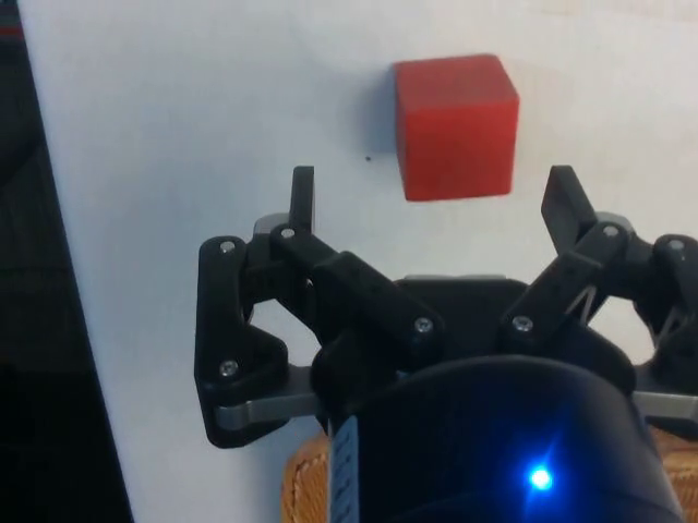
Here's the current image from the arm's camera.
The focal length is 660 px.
Is it the surface at x=16, y=403 or the red cube @ x=455, y=126 that's closer to the camera?
A. the red cube @ x=455, y=126
B. the surface at x=16, y=403
A.
What's the camera depth reading for the surface at x=177, y=151?
A. 0.348m
B. 0.182m
A.
Which is at less depth: the surface at x=49, y=473 or the surface at x=470, y=462?
A. the surface at x=49, y=473
B. the surface at x=470, y=462
B.
